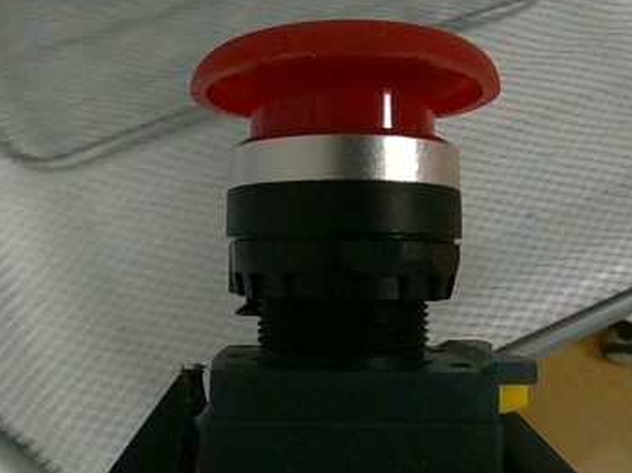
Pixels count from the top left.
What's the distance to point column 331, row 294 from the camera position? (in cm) 8 cm.
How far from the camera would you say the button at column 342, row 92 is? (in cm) 8 cm.
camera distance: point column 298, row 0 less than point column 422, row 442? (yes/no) No.
